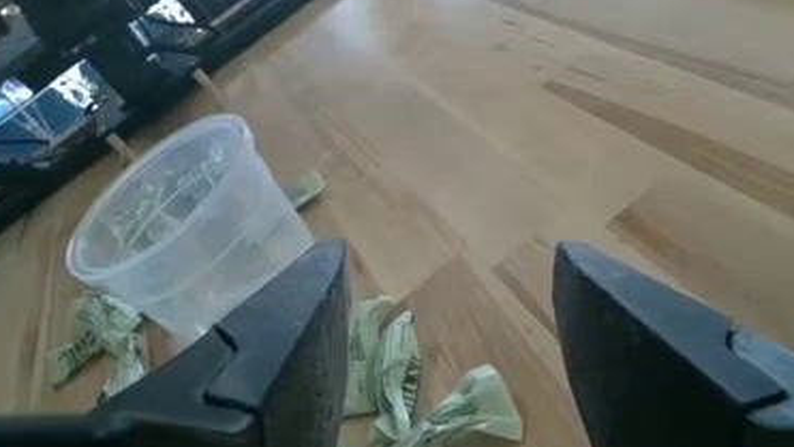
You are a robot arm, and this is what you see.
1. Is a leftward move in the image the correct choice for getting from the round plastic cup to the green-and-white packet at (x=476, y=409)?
No.
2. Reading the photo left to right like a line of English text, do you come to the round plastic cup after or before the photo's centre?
Before.
